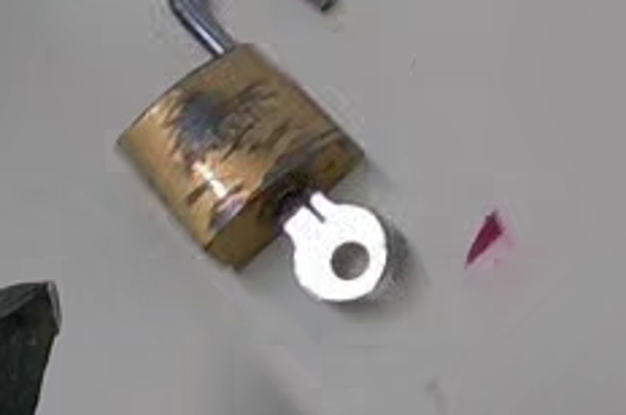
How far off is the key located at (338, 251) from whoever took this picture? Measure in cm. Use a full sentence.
The distance from the camera to the key located at (338, 251) is 14.0 cm.
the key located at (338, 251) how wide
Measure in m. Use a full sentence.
The span of the key located at (338, 251) from edge to edge is 0.015 m.
